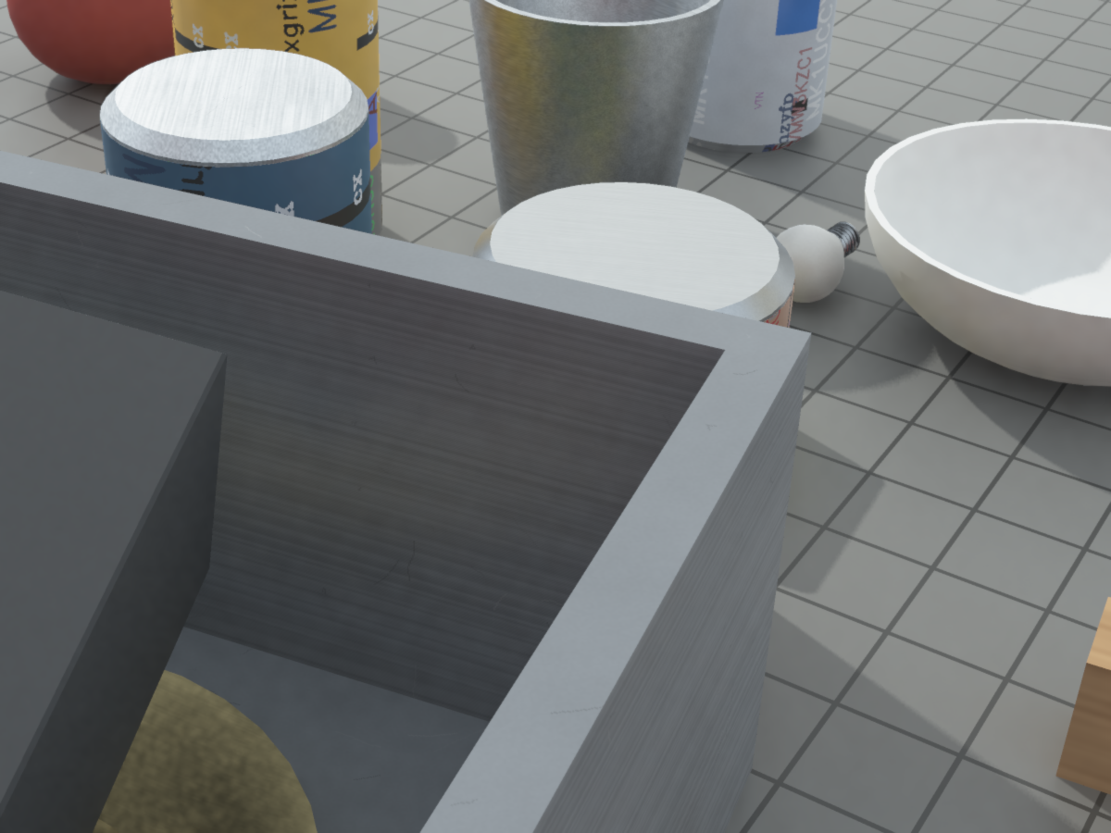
Q: Distance, the surface at (267, 266) to the surface at (408, 251) in metres?
A: Somewhere around 0.031 metres.
Q: Which of the surface at (169, 50) and the bulb @ (818, 257) is the camera farther from?
A: Looks like the surface at (169, 50).
Q: I want to know how far the surface at (267, 266) is from the camera. Use metres.
A: Estimated at 0.368 metres.
Q: how much farther is the surface at (839, 475) compared to the surface at (550, 787)
Use metres.
A: 0.275 metres farther.
Q: which of the surface at (538, 606) and the surface at (896, 623) does the camera see from farther away
A: The surface at (896, 623) is deeper.
Q: Does the surface at (408, 251) sit beyond the 0.53 metres mark from the camera?
A: No
Q: What is the direct line distance between the surface at (896, 623) and the bulb @ (818, 257) in metres?
A: I get 0.166 metres.
Q: how far away is the surface at (550, 787) from the surface at (839, 475)
Use metres.
A: Close to 0.290 metres.
